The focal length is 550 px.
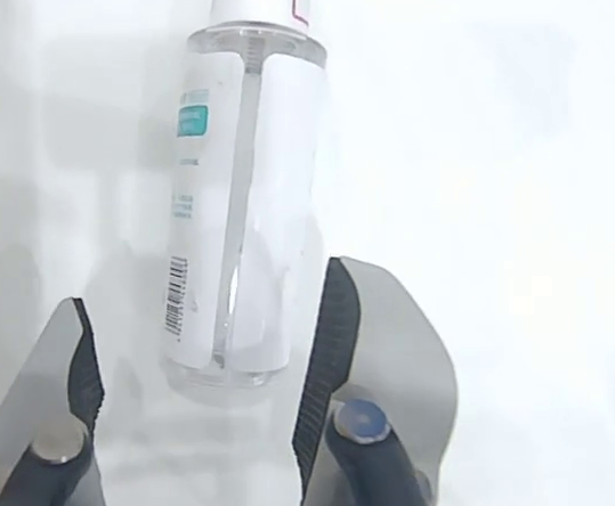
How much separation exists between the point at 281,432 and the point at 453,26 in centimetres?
14.4

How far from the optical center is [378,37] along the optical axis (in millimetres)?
178

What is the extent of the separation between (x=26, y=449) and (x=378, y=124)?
0.139 m

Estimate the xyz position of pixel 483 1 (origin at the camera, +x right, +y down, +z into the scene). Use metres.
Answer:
(0.053, -0.076, 0.178)

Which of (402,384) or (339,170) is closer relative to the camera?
(402,384)

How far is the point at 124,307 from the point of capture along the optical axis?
185 mm

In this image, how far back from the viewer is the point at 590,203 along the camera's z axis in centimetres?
18.9

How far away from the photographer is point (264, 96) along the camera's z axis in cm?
14.2

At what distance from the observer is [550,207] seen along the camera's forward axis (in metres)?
0.188

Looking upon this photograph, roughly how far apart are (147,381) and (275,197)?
0.086 meters

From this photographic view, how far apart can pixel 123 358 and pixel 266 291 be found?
0.068 meters

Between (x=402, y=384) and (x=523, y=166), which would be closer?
(x=402, y=384)

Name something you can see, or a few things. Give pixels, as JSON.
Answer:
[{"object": "clear spray bottle", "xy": [240, 188]}]

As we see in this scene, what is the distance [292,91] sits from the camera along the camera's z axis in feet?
0.477

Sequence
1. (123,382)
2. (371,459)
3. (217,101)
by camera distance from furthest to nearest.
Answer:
1. (123,382)
2. (217,101)
3. (371,459)

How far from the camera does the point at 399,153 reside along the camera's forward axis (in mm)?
183

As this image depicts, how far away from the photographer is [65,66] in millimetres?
173

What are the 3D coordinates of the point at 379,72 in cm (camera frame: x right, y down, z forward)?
(2.2, -5.6, 17.9)
